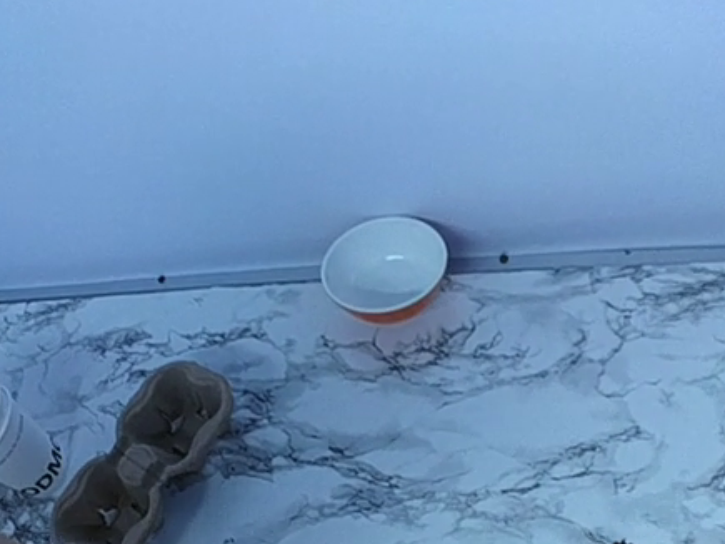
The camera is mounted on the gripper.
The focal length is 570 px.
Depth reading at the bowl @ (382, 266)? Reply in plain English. The bowl @ (382, 266) sits about 56.8 centimeters away.
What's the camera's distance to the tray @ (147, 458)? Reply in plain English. Somewhere near 45.1 centimeters.
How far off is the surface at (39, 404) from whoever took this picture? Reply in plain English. Close to 58.5 centimeters.
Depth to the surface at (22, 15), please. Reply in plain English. Its depth is about 43.6 centimeters.
